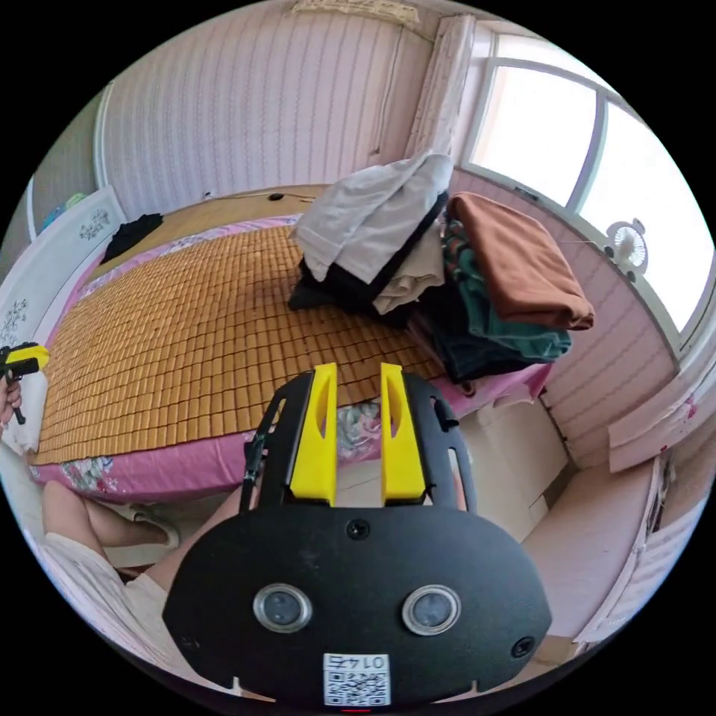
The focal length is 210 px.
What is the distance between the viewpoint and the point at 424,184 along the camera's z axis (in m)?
0.328

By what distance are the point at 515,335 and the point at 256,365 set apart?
500 millimetres

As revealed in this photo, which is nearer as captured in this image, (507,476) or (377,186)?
(377,186)

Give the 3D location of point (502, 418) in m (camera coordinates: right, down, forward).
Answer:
(0.925, 0.352, 1.106)

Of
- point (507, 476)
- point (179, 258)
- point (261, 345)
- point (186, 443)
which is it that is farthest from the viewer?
point (507, 476)

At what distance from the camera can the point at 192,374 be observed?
0.374 m

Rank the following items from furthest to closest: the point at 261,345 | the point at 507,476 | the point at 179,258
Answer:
1. the point at 507,476
2. the point at 179,258
3. the point at 261,345

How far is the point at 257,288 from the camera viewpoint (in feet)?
1.765

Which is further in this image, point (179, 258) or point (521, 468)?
point (521, 468)

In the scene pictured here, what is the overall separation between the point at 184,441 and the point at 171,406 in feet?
0.282

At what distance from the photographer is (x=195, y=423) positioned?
323 millimetres

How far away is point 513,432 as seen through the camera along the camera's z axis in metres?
1.065

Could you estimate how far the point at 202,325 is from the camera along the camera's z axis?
0.445m

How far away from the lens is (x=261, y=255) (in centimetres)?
63.8

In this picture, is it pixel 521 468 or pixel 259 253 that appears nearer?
pixel 259 253

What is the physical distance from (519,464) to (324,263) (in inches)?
57.30

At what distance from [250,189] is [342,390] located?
174.4 cm

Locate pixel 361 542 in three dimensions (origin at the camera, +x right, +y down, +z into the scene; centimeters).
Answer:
(0.1, 4.5, 4.1)

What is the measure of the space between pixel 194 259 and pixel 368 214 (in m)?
0.702

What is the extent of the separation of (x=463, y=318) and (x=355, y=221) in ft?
0.936

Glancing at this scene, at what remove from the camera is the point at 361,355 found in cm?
45.2

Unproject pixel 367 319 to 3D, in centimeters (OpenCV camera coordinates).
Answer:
(2.9, -10.5, 51.1)

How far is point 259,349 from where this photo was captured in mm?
431
